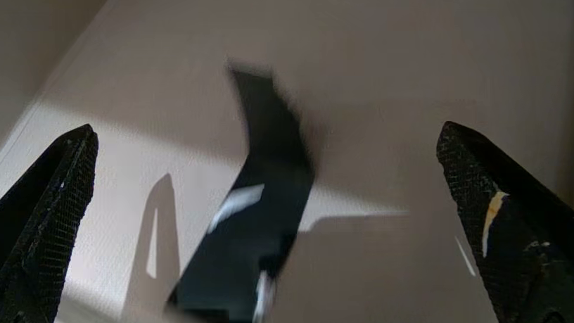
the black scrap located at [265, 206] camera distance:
16.1 centimeters
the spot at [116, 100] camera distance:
18.5 centimeters
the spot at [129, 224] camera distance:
15.9 centimeters
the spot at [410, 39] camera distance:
19.4 centimeters
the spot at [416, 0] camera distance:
20.5 centimeters
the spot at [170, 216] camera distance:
16.0 centimeters
